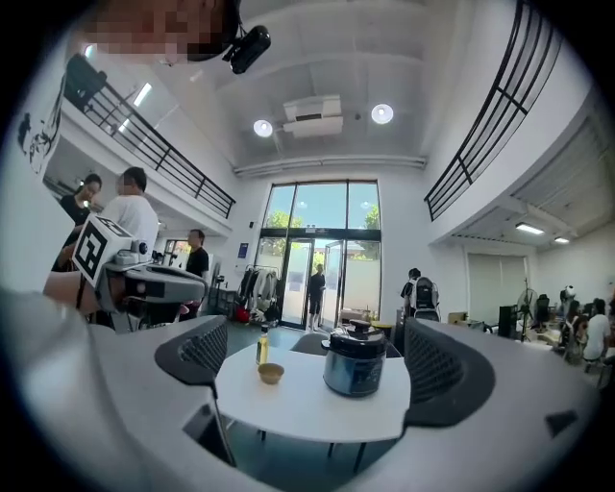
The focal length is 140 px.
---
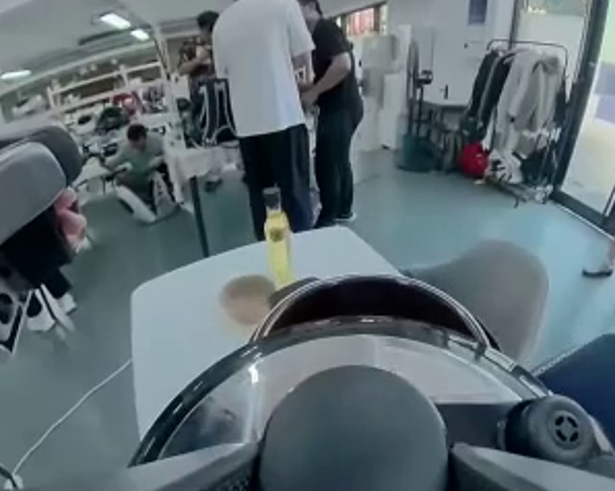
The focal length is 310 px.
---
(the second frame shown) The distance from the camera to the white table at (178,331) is 0.69m.
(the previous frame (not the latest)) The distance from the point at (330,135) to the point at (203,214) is 5.14m.
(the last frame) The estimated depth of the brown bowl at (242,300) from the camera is 0.73m.
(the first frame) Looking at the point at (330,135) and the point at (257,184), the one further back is the point at (257,184).
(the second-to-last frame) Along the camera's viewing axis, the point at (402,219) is 3.97m out.
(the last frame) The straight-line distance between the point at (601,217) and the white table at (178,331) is 4.09m.
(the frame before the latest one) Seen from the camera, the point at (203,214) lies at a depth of 4.05m.
